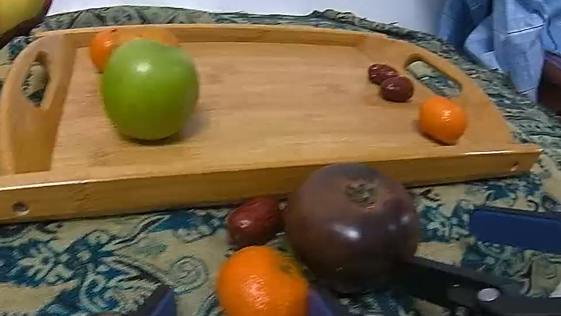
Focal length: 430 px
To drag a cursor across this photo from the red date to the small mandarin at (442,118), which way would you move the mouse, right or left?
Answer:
right
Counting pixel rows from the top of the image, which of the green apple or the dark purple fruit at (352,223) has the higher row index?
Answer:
the dark purple fruit
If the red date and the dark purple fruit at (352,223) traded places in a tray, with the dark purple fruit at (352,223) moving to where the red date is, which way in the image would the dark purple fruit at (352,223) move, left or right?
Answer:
left
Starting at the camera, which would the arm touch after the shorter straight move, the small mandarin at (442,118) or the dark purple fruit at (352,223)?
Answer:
the dark purple fruit
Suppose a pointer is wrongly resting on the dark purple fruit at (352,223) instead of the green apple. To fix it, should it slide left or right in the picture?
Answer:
left
